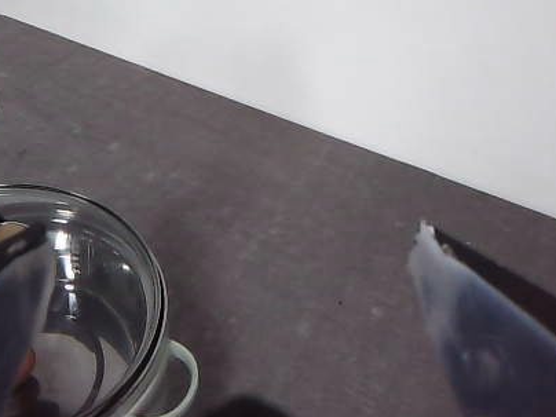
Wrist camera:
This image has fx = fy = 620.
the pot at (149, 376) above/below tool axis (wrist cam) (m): down: 0.268
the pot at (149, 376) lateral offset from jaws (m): left: 0.062
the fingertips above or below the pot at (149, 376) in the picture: above
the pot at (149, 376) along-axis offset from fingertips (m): 0.241
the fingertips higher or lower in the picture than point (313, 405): higher
